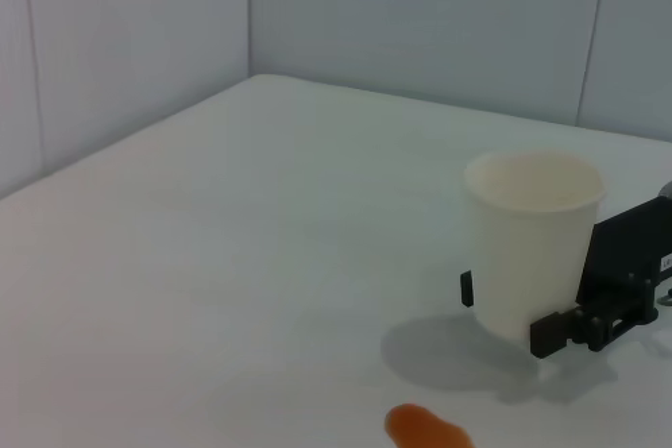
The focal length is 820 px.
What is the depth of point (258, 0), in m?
0.913
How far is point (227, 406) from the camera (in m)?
0.402
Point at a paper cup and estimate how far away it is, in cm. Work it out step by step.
Location: (532, 240)
Endpoints: (531, 150), (543, 316)
Span in pixels = √((543 − 531)² + (316 − 150)²) = 166 px
Physical span ≈ 8.7 cm
Depth = focal length × physical span ÷ span in pixels = 820 × 8.7 ÷ 166 = 43.0 cm
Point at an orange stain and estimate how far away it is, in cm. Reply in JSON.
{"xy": [433, 440], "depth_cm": 39.8}
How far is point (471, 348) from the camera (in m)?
0.474
